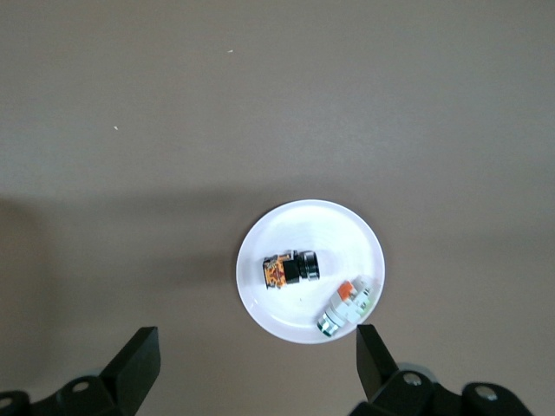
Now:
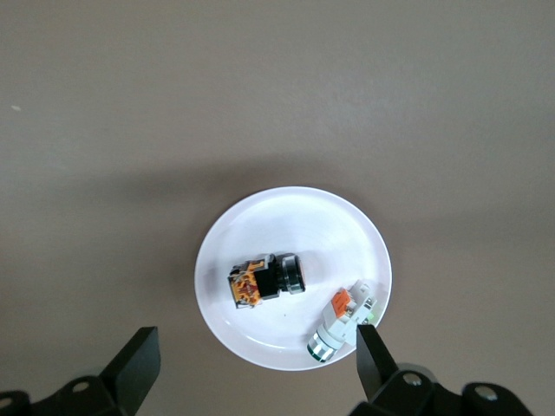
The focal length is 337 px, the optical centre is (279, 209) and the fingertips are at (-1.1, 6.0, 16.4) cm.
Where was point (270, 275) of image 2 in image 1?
[294, 265]
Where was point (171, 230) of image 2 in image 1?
[219, 229]
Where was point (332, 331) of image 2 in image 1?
[338, 311]
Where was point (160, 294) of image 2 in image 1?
[207, 278]
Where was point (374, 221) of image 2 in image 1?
[374, 231]
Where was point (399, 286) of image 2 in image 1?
[391, 282]
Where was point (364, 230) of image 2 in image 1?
[366, 238]
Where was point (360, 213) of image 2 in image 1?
[364, 224]
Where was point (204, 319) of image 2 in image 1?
[240, 298]
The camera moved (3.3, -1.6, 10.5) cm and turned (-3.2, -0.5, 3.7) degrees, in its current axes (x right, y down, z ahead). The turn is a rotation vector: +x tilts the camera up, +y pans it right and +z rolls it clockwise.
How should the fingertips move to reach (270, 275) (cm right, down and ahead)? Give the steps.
Match in image 1: (294, 265)
Lens distortion: small
With the camera's turn undone = (294, 265) rotated by (3.2, 0.5, -3.7) degrees = (300, 245)
Disparity in x = 300 - 270 = 30 px
Pixels from centre = 300 - 279 = 21 px
Depth = (focal length * move right - pixels from centre * move ahead) / disparity = (337 * 3.3 - 21 * 10.5) / 30 = (1112.1 - 220.5) / 30 = 891.6 / 30 = 29.7 cm
Right of the camera = (x - centre x) * depth / focal length = (270 - 279) * 29.7 / 337 = -0.8 cm
Down from the camera = (y - centre y) * depth / focal length = (275 - 209) * 29.7 / 337 = 5.8 cm
From the fingertips = (right, down, depth) - fingertips = (-0.8, 5.8, 29.7) - (-1.1, 6.0, 16.4) = (0.3, -0.2, 13.3) cm
Would the fingertips close on that exact spot? no
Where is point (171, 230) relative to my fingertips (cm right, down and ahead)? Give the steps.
Match in image 1: (219, 229)
Lens distortion: small
With the camera's turn undone = (219, 229) rotated by (3.2, 0.5, -3.7) degrees = (223, 214)
Disparity in x = 223 - 171 = 52 px
Pixels from centre = 223 - 279 = -56 px
Depth = (focal length * move right - pixels from centre * move ahead) / disparity = (337 * 3.3 - (-56) * 10.5) / 52 = (1112.1 - (-588)) / 52 = 1700.1 / 52 = 32.7 cm
Right of the camera = (x - centre x) * depth / focal length = (171 - 279) * 32.7 / 337 = -10.5 cm
Down from the camera = (y - centre y) * depth / focal length = (230 - 209) * 32.7 / 337 = 2.0 cm
From the fingertips = (right, down, depth) - fingertips = (-10.5, 2.0, 32.7) - (-1.1, 6.0, 16.4) = (-9.4, -4.0, 16.3) cm
Would the fingertips close on that exact spot? no
